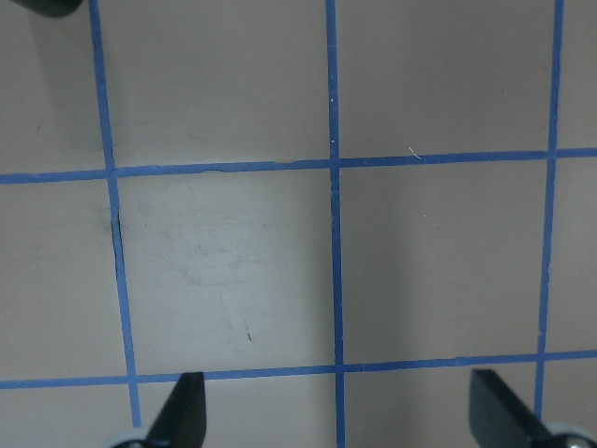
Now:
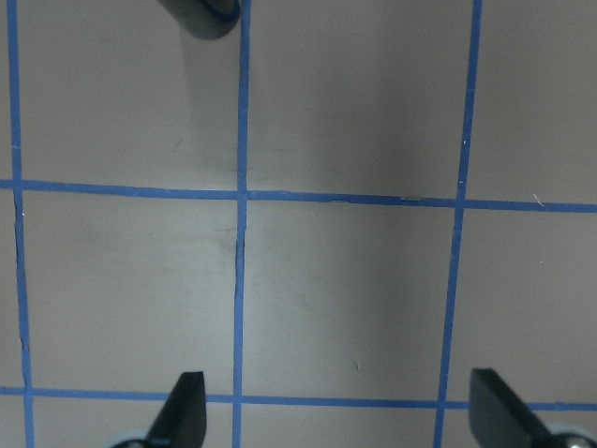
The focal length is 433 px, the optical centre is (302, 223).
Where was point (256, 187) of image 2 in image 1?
[124, 164]
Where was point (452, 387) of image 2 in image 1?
[348, 350]
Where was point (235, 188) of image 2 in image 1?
[103, 167]
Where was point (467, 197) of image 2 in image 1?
[341, 156]
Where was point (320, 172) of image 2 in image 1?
[188, 143]
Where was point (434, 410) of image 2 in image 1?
[333, 374]
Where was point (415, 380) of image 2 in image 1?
[311, 346]
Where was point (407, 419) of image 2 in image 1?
[307, 386]
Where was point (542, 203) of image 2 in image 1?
[419, 156]
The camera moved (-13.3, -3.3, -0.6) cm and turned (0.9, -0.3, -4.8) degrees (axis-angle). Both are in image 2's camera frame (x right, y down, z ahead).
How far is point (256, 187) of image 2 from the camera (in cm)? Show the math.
Match in image 1: (124, 164)
Lens distortion: small
With the camera's turn undone = (124, 164) rotated by (-0.9, 0.3, 4.8) degrees = (132, 157)
Shift in x = 132 - 256 = -124 px
Pixels from centre = 132 - 302 = -170 px
Depth = (focal length × move right - pixels from centre × move ahead) / shift = (433 × (-13.3) - (-170) × (-0.6)) / (-124) = (-5758.9 - 102) / (-124) = -5860.9 / (-124) = 47.3 cm
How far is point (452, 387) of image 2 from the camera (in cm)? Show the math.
Match in image 1: (348, 350)
Lens distortion: small
With the camera's turn undone = (348, 350) rotated by (-0.9, 0.3, 4.8) degrees = (339, 361)
Shift in x = 339 - 452 = -113 px
Pixels from centre = 339 - 302 = 37 px
Depth = (focal length × move right - pixels from centre × move ahead) / shift = (433 × (-13.3) - 37 × (-0.6)) / (-113) = (-5758.9 - (-22.2)) / (-113) = -5736.7 / (-113) = 50.8 cm
